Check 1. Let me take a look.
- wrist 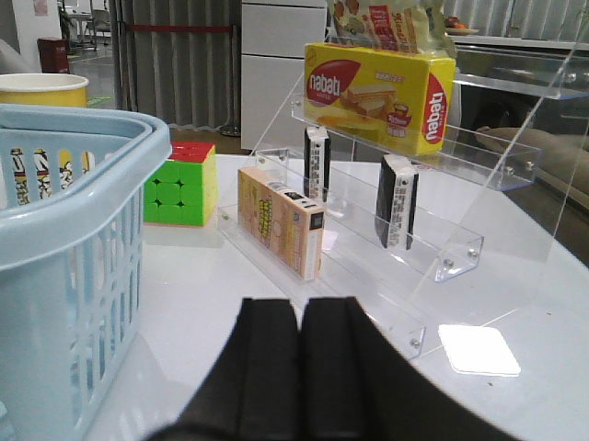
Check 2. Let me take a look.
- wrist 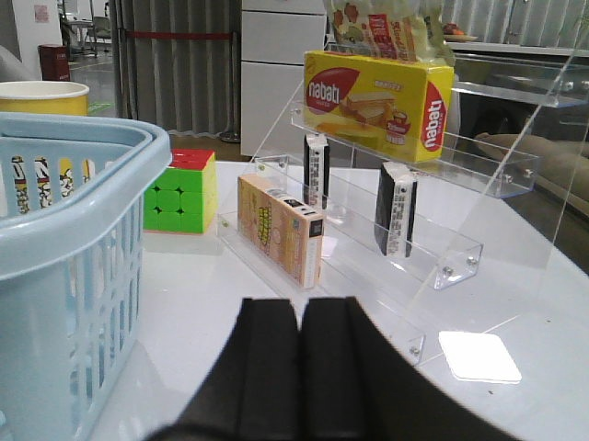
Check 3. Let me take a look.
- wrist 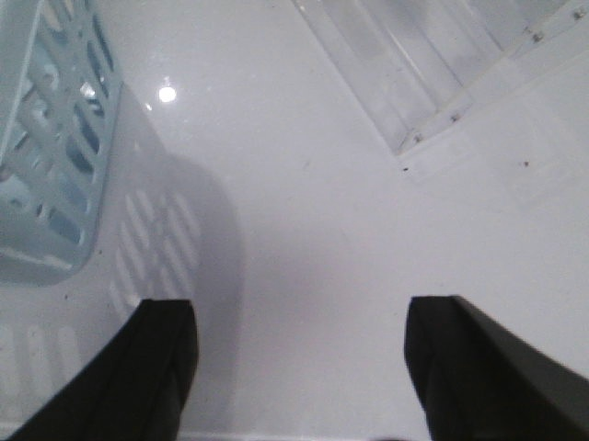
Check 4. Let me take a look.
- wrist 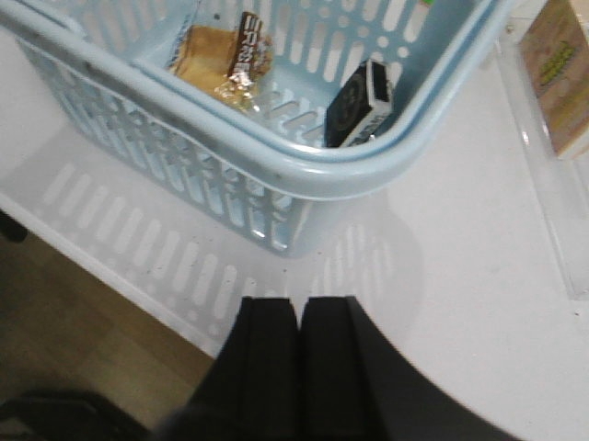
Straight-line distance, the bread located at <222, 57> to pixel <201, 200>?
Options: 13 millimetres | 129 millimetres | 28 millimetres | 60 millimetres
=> 129 millimetres
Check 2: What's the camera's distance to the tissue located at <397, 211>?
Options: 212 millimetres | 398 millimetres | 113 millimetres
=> 398 millimetres
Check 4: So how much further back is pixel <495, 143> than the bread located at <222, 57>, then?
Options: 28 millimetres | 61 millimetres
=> 61 millimetres
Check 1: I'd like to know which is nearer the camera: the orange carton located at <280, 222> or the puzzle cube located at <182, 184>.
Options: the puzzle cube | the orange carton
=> the orange carton
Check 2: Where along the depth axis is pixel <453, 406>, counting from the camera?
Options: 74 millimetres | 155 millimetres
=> 74 millimetres
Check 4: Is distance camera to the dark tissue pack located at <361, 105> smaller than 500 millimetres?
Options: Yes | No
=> Yes
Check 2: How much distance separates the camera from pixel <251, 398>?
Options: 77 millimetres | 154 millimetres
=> 77 millimetres
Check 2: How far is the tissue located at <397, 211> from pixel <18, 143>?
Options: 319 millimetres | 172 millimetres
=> 319 millimetres
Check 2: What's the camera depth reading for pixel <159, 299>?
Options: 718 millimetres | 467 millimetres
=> 467 millimetres
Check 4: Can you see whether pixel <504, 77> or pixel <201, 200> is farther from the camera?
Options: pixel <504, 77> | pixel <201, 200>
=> pixel <504, 77>
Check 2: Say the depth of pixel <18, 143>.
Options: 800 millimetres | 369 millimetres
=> 369 millimetres
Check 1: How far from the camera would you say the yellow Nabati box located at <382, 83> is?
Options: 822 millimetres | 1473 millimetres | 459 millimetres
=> 459 millimetres
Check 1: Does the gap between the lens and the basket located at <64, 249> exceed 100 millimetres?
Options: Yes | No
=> Yes
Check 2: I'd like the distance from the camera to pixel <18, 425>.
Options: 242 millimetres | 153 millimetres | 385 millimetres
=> 242 millimetres
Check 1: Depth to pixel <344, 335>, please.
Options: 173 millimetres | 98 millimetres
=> 98 millimetres
